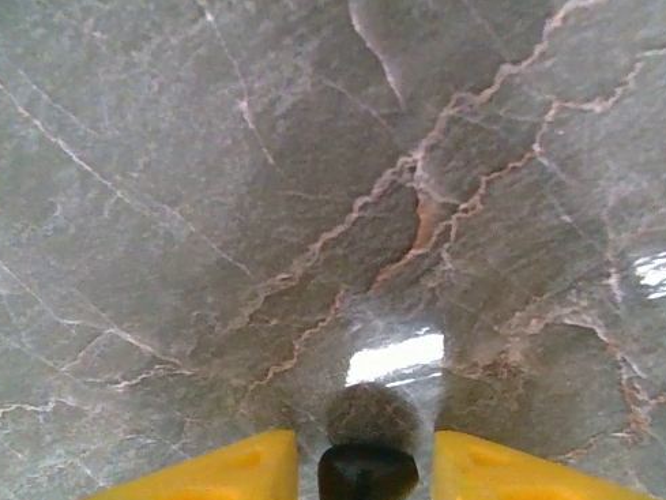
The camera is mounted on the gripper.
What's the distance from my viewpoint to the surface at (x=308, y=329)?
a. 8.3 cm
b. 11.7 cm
a
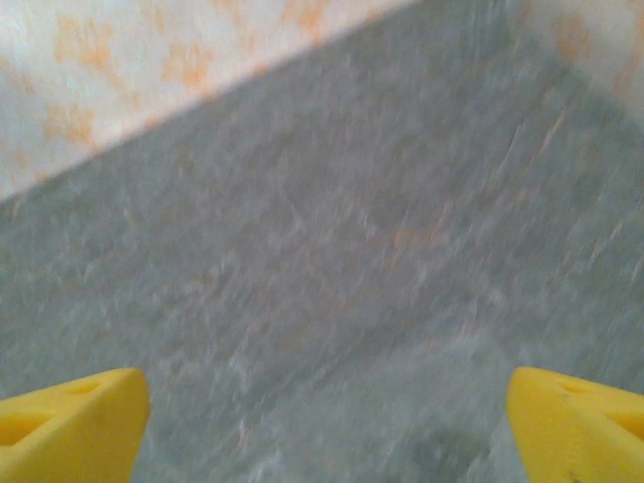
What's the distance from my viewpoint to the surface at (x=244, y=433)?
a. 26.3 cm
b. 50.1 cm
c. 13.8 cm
a
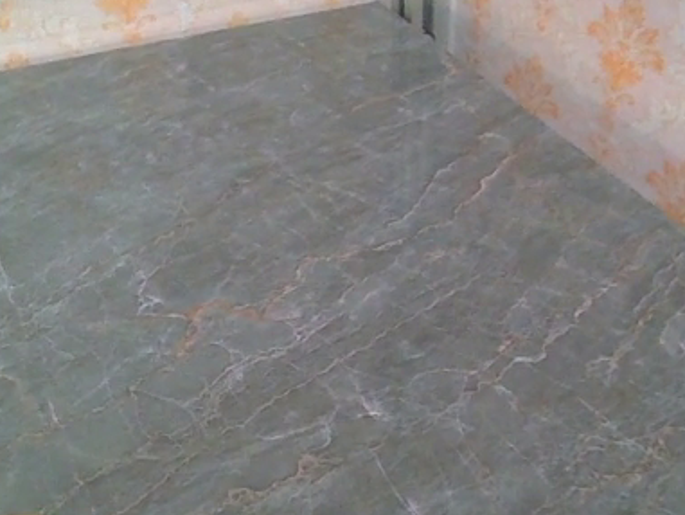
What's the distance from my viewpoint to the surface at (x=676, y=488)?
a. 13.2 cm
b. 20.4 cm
b
